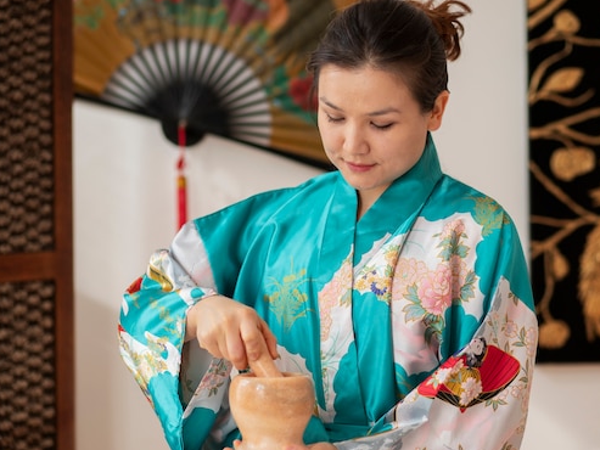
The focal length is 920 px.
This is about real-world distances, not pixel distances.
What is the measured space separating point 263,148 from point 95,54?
1.99 feet

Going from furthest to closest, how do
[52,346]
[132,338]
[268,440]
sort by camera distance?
[52,346] → [132,338] → [268,440]

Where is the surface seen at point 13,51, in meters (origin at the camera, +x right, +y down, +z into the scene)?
(-0.72, -0.43, 2.31)

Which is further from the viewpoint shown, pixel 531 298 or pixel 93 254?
pixel 93 254

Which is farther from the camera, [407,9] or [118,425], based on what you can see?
[118,425]

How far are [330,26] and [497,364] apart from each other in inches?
20.7

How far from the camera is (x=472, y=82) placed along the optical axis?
3.07 metres

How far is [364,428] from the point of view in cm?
128

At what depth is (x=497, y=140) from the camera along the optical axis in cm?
307

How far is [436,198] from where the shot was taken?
1334 millimetres

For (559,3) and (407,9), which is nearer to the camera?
(407,9)

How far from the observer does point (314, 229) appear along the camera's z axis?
4.57ft

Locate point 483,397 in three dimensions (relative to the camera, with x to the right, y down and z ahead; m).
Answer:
(0.25, 0.23, 1.22)

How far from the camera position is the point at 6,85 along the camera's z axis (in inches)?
91.3

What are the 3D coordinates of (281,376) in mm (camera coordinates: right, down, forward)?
(-23, 188, 1137)

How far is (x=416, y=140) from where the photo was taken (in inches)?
49.2

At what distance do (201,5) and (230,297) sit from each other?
1729mm

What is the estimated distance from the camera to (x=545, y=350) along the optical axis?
3077 millimetres

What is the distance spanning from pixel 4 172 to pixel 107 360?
0.89 m

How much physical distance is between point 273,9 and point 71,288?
45.5 inches

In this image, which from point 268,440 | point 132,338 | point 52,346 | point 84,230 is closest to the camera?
point 268,440

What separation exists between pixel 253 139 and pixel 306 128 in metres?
0.18

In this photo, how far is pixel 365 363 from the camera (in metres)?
1.29
